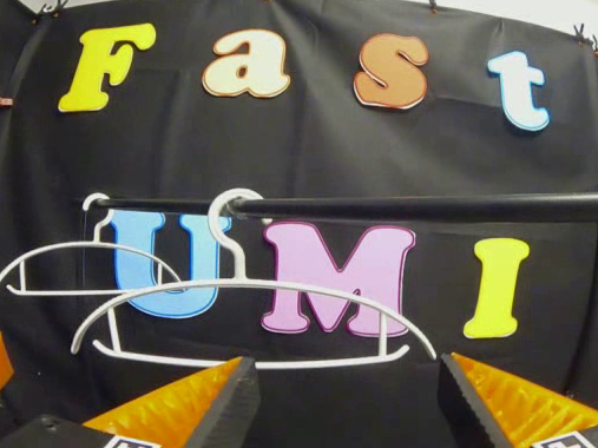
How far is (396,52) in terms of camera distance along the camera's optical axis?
97.1cm

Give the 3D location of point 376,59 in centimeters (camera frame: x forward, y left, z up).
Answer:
(96.5, -21.4, 53.2)

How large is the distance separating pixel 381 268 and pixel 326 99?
0.51 m

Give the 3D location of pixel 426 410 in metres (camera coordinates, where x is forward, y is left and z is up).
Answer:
(0.813, -0.302, -0.550)

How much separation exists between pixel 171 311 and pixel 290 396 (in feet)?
1.20

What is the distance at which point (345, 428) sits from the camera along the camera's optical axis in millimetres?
816

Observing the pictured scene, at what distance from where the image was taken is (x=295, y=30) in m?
0.97

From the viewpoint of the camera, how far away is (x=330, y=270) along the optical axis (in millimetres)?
861

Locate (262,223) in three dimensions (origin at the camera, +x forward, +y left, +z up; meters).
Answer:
(0.887, 0.087, 0.001)

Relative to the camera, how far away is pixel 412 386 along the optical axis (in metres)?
0.82

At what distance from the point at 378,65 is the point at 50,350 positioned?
1.34 meters

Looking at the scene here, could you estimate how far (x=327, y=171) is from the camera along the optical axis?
909 mm

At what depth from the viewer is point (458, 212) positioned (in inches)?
8.73

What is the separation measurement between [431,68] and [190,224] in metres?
0.83

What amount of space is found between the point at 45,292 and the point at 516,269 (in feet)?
4.09

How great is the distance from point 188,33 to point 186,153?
1.421 ft

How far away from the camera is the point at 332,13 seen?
3.235ft

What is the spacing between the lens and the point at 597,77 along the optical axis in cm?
98.5
